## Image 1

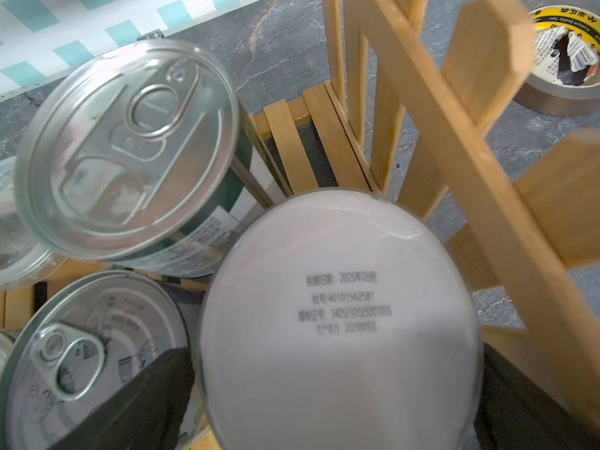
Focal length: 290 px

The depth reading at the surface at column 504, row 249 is 2.9 in.
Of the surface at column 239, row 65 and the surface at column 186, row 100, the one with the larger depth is the surface at column 239, row 65.
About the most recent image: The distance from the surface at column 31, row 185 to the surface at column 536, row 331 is 6.3 in.
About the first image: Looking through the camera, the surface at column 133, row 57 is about 4.5 in away.
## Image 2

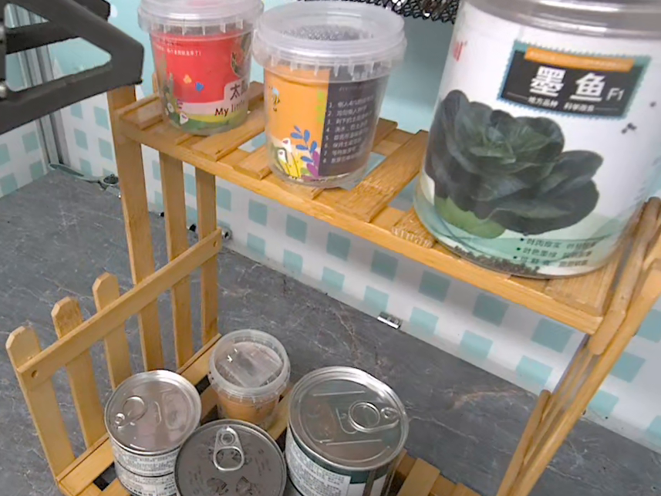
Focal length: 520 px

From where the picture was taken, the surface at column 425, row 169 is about 9.6 in away.
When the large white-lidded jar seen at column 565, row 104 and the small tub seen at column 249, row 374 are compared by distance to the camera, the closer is the large white-lidded jar.
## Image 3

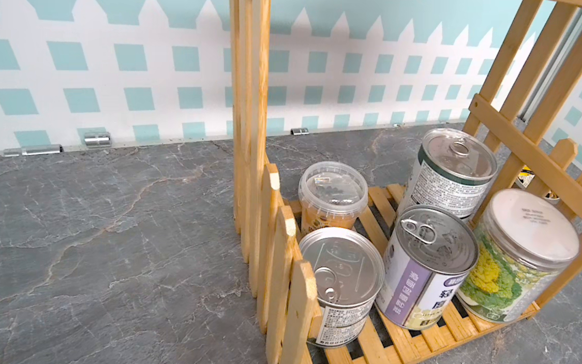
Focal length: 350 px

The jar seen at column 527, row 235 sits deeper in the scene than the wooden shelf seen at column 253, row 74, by 1.9 in.
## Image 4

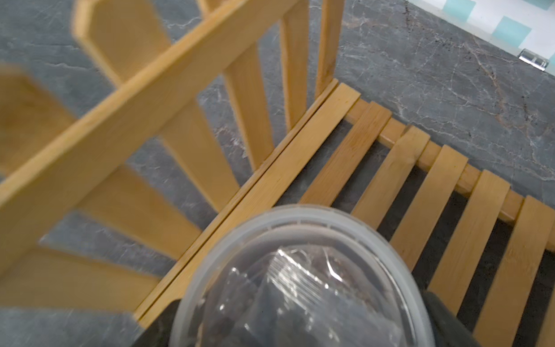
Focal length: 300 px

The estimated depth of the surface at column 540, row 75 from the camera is 10.3 in.
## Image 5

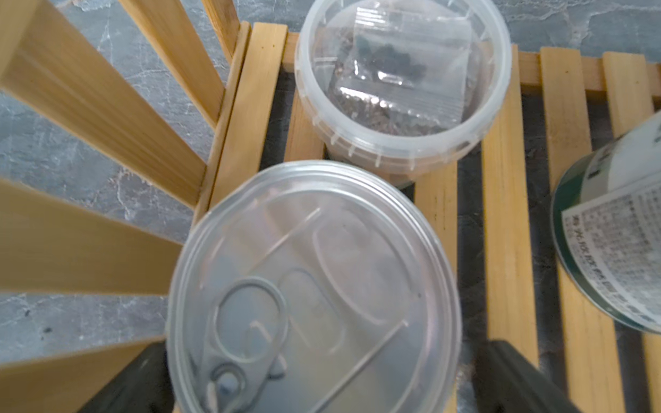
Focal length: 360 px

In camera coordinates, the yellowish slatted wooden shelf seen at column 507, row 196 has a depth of 6.5 in.
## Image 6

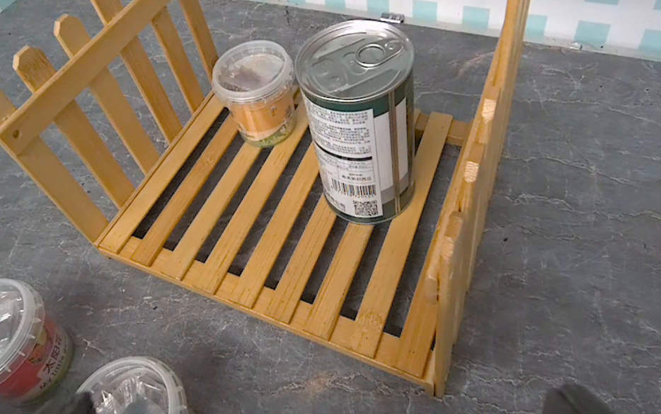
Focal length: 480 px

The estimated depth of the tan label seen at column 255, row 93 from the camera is 14.9 in.
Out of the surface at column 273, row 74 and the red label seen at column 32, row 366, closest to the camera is the red label seen at column 32, row 366.
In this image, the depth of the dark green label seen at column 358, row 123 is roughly 11.7 in.
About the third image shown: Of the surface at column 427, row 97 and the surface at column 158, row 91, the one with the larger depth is the surface at column 427, row 97.
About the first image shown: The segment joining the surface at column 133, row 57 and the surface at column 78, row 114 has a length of 1.1 in.
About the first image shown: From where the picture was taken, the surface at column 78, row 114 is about 4.5 in away.
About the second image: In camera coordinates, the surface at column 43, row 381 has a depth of 13.2 in.
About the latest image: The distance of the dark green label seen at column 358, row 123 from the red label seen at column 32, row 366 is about 10.5 in.
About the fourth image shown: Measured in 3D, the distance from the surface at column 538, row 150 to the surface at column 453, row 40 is 4.9 in.
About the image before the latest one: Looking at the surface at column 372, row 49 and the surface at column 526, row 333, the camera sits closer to the surface at column 372, row 49.
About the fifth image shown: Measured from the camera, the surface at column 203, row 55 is 5.7 in away.
